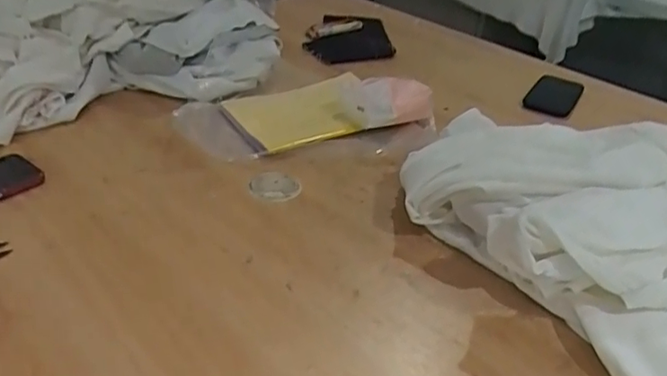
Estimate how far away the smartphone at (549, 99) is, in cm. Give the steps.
Opposite edges: (530, 89), (577, 102)
Physical size across the view ≈ 8.4 cm
Apparent size = √((577 - 530)² + (102 - 89)²) = 49 px
Focal length ≈ 560 px
Depth = focal length × physical size / apparent size = 560 × 8.4 / 49 = 96.0 cm
